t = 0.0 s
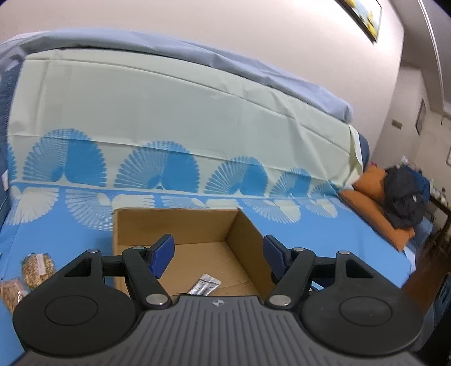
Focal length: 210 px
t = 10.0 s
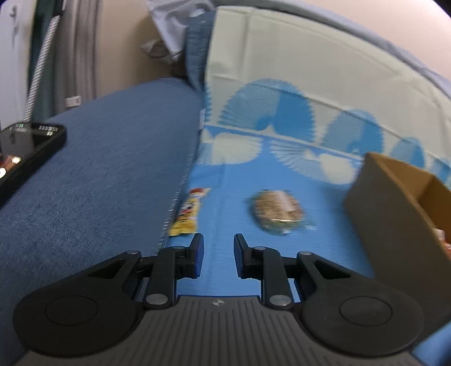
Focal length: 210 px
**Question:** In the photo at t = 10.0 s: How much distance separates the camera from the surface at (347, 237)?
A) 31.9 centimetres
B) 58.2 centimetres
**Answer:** A)

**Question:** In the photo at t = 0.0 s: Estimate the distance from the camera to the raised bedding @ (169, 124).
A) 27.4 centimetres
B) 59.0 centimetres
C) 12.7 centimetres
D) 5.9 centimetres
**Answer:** B)

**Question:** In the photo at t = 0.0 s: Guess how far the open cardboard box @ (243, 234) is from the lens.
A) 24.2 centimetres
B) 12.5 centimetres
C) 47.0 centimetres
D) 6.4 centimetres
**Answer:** C)

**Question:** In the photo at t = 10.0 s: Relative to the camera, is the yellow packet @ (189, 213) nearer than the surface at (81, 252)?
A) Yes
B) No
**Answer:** B)

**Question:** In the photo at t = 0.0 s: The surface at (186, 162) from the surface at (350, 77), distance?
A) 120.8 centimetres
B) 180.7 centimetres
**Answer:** A)

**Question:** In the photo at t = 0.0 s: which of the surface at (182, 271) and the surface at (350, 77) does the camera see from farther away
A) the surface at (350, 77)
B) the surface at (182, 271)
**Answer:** A)

